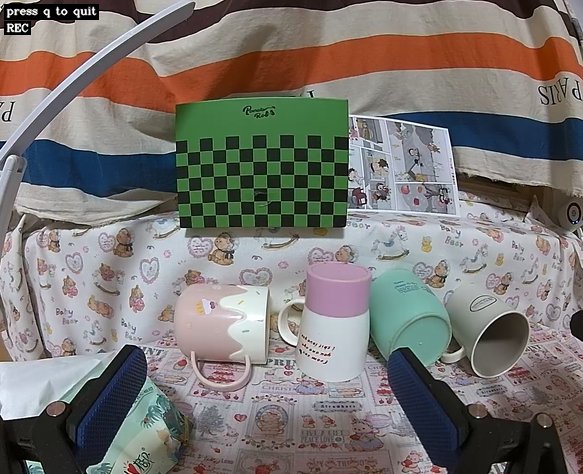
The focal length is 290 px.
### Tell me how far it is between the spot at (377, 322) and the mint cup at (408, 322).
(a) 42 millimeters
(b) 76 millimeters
(a) 42 millimeters

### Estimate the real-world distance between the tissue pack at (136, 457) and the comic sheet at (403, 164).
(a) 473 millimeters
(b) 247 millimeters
(a) 473 millimeters

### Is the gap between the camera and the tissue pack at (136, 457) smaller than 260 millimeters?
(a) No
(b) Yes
(b) Yes

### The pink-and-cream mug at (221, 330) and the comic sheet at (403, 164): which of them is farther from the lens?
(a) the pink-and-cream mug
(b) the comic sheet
(b) the comic sheet

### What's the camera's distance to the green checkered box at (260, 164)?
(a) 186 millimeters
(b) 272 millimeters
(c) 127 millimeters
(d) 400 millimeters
(b) 272 millimeters

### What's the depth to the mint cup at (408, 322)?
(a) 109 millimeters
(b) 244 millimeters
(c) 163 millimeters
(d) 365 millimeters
(b) 244 millimeters

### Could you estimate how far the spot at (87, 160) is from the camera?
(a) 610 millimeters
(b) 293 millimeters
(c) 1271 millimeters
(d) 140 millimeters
(b) 293 millimeters

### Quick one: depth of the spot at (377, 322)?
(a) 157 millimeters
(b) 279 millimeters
(b) 279 millimeters

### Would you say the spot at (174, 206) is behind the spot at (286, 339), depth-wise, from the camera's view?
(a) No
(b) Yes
(b) Yes

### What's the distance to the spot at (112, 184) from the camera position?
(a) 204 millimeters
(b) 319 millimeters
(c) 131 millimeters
(b) 319 millimeters

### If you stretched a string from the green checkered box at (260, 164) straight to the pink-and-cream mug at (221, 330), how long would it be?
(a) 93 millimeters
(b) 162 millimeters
(b) 162 millimeters

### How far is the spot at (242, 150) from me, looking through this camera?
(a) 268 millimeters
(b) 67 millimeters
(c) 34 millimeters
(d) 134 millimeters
(a) 268 millimeters

